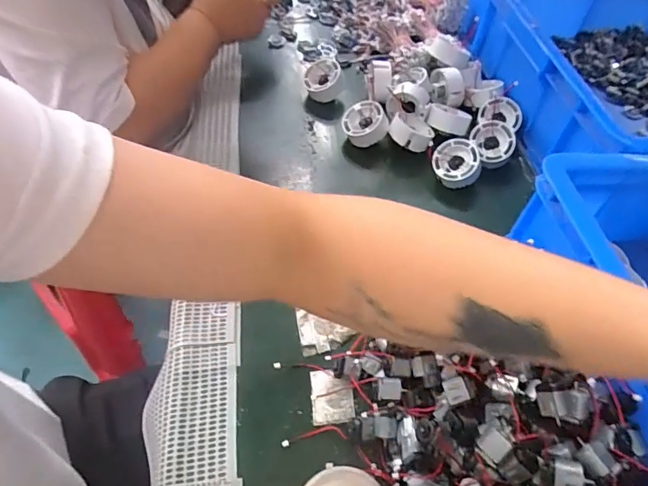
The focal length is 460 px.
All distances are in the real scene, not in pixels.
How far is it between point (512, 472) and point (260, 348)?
0.787 feet

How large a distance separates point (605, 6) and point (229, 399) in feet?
2.698

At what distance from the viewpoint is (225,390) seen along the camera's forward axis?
1.345 ft

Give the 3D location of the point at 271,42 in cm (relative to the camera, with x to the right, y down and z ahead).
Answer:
(-7.8, -30.7, 70.6)

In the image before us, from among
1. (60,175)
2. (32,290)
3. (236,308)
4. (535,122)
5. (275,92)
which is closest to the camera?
(60,175)

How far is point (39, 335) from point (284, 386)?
829 millimetres

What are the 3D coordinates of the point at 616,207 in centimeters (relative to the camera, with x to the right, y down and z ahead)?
(29.4, -3.6, 43.4)

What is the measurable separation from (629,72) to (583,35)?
107mm

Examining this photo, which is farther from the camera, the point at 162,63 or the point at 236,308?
the point at 162,63

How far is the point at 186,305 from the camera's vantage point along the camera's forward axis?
17.35 inches

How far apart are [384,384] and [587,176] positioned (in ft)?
0.854

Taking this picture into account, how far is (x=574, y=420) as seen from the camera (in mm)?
290

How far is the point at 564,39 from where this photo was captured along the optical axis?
2.385 feet

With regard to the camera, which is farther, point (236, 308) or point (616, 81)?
point (616, 81)

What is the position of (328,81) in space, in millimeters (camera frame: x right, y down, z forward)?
(7, -217, 612)

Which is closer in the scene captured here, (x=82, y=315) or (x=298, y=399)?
(x=298, y=399)

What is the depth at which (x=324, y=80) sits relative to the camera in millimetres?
620

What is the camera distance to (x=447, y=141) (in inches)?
21.37

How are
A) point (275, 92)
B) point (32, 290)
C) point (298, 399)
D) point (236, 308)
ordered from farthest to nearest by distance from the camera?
point (32, 290)
point (275, 92)
point (236, 308)
point (298, 399)

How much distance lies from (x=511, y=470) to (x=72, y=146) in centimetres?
30.7

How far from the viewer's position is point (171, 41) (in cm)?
58.7

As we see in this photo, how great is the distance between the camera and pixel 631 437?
0.929 feet

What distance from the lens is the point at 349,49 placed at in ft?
2.363
